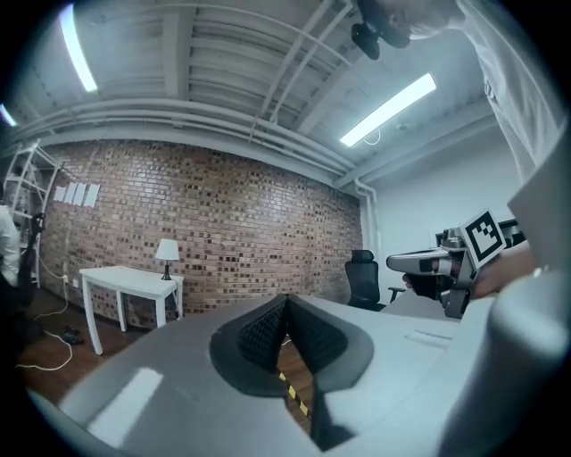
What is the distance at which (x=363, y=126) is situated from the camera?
1131 mm

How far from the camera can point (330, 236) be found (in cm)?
222.3

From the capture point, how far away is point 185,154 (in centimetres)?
137.0

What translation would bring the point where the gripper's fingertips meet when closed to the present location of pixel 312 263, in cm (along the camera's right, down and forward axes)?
(38.8, 47.9, 186.1)

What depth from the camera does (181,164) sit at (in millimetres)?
1339

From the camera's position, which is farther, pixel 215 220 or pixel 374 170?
pixel 374 170

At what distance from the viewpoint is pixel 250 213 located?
1663 millimetres

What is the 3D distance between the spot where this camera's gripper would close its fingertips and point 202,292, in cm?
161.9

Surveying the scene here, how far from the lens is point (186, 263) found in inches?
48.86

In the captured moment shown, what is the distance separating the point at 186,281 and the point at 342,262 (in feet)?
7.667

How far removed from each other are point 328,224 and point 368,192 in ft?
3.687

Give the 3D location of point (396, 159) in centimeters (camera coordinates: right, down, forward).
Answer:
(172.5, -108.9, 161.9)

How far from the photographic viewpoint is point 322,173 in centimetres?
239.1

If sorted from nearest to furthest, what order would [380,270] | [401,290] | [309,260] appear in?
[401,290], [309,260], [380,270]

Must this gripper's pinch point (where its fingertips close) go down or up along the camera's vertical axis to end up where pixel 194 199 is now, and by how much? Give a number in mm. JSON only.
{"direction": "up", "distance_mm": 395}

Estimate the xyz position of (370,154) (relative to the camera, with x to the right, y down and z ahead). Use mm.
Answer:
(1665, -1463, 2209)

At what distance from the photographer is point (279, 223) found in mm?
1828

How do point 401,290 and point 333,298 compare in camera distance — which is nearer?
point 401,290

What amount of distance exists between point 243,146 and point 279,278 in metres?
1.948

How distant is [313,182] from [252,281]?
6.065 feet

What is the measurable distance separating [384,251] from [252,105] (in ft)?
10.361

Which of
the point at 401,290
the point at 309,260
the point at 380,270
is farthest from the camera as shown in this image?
the point at 380,270

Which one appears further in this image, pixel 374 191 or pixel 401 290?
pixel 374 191

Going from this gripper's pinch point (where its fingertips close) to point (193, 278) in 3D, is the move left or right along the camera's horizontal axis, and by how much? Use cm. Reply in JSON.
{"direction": "left", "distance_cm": 102.6}

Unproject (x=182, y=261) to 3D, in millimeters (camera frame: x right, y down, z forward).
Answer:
(-1127, 353, 1223)

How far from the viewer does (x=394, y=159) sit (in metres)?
1.646

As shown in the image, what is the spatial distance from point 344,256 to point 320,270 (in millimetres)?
626
